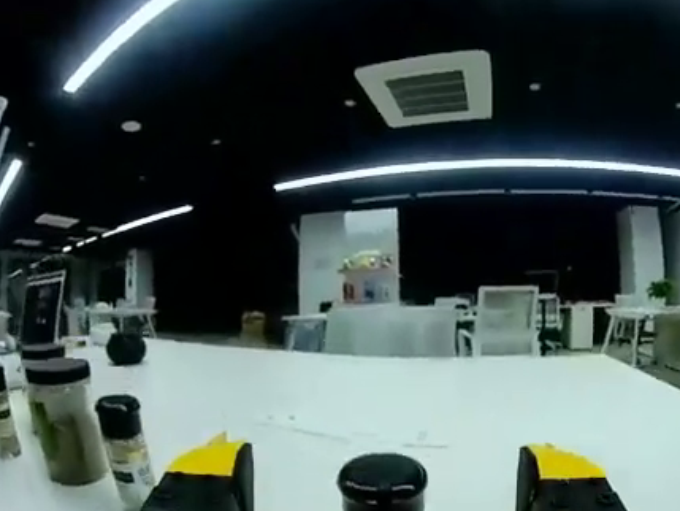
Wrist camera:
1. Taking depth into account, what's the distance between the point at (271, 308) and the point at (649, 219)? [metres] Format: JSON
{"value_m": 6.56}
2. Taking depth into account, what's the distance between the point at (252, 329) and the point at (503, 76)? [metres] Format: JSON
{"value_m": 4.82}
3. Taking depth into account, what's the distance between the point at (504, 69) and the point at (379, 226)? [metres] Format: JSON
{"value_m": 2.58}
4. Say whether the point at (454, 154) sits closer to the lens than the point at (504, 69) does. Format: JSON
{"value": false}
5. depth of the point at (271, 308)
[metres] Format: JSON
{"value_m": 5.23}
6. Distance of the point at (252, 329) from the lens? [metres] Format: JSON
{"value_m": 5.22}
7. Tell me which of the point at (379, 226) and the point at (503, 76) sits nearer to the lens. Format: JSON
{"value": "point at (503, 76)"}
